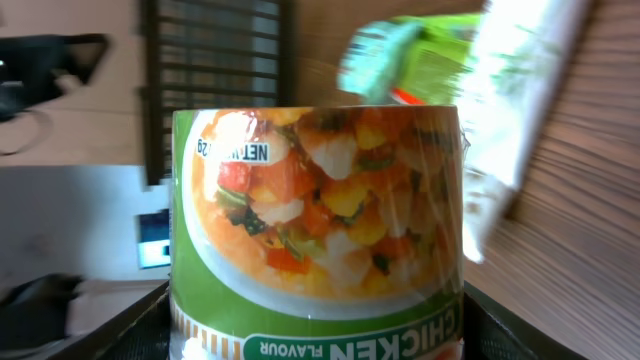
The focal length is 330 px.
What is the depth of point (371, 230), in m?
0.060
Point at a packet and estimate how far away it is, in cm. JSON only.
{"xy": [316, 213], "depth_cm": 5.8}
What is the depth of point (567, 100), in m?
0.209
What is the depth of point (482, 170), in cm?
22.8
